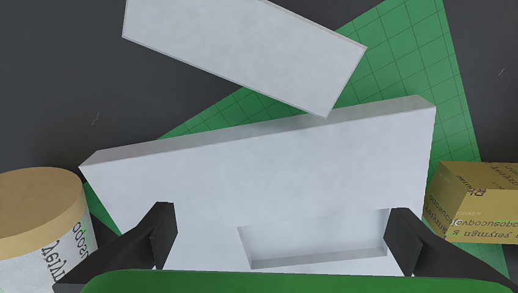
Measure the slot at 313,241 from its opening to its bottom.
About 0.8 cm.
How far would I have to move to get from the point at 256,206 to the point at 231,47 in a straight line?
About 10.1 cm.
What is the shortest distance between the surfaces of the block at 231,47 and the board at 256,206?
About 1.2 cm.
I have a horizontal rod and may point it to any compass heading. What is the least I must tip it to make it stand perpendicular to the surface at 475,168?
About 0°.
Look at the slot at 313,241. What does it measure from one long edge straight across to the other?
About 4.6 cm.
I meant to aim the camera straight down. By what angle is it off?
About 29°.
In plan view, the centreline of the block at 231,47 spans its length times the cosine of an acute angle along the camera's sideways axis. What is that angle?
About 22°.
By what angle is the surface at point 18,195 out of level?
About 90°.
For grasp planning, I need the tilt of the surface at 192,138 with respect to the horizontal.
About 90°.
